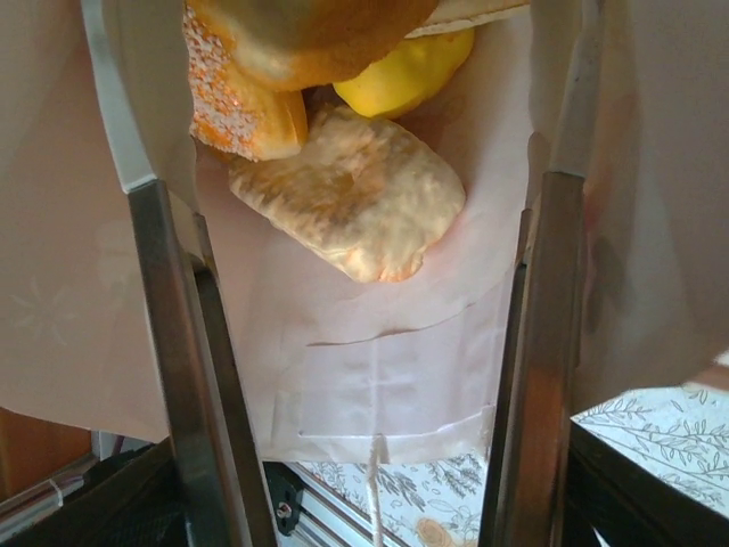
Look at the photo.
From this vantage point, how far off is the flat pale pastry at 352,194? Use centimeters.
Roughly 17.6 centimeters
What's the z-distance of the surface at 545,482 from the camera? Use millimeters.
Roughly 70 millimeters
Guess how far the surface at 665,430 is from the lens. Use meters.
Roughly 0.225 meters
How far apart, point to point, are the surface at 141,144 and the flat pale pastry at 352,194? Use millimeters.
Roughly 97 millimeters
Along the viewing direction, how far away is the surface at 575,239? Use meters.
Roughly 0.082 meters
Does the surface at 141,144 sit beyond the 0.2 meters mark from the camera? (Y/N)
N
